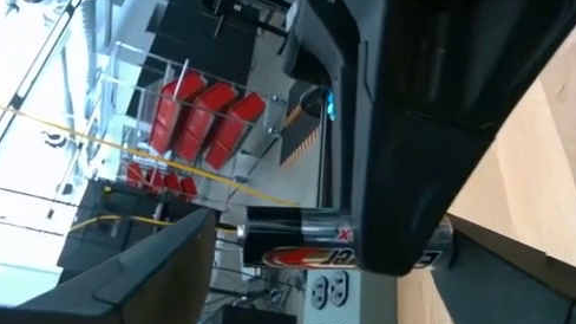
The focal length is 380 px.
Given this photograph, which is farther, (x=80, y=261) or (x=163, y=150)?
(x=163, y=150)

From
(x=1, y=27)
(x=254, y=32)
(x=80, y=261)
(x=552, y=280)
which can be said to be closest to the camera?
(x=552, y=280)

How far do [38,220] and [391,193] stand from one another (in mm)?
4198

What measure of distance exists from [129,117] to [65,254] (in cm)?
184.5

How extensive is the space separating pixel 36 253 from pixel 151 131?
152.5 centimetres

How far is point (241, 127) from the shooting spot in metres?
4.18

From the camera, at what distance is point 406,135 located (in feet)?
0.25

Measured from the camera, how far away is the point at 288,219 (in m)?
0.09

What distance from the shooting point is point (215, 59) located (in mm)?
4376

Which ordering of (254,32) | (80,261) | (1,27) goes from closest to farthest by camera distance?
(80,261) < (1,27) < (254,32)

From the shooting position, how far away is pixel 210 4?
4.50 meters

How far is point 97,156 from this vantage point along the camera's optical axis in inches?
153.54

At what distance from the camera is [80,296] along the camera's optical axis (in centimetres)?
5.9

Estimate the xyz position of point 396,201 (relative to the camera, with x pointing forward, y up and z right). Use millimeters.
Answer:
(78, -8, 22)

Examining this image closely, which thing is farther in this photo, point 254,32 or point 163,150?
point 254,32

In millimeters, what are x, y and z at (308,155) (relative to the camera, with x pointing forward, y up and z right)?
(3290, 56, 178)

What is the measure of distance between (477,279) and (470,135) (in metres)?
0.03

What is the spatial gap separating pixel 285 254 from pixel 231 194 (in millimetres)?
4262

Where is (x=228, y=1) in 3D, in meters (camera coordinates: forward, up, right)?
(4.538, 1.908, -0.711)

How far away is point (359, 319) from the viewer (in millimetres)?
322

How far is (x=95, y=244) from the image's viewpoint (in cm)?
270.8

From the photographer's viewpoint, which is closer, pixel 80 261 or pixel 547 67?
pixel 547 67

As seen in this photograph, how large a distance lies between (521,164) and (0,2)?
4.83 metres
